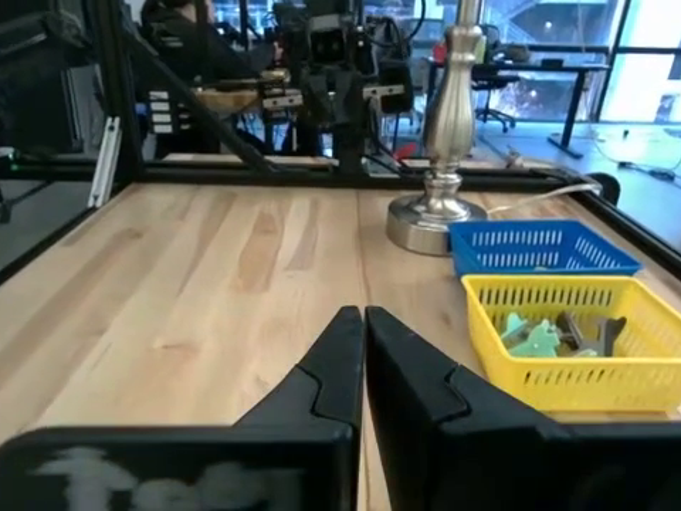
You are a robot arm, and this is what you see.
Less than 8 m between the lens and point x=552, y=61? True or false?
Answer: True
How much deeper does point x=457, y=91 sit in the image than point x=152, y=389? In meters, please. No need to be exact.
Answer: 0.18 m
Q: distance between point x=134, y=151 and point x=182, y=94? In meters, please. No need to be exact.
Answer: 0.12 m
What's the front-to-back distance from point x=588, y=182 to point x=494, y=94, relative to the camera? In meters, please. No need to be exact.
Answer: 3.26 m
Estimate the distance from the camera to point x=134, y=151. In meters, please. No need to be exact.
Answer: 0.74 m
How far are point x=152, y=389 and point x=552, y=61 from each other? In meters, please. No need to be exact.
Answer: 4.34 m
Estimate the camera's range to point x=182, y=94. In meters, please. No need to be exact.
Answer: 0.72 m
how far is it point x=457, y=91 to point x=494, y=94
In meters, please. No need to be exact.
Answer: 3.88 m
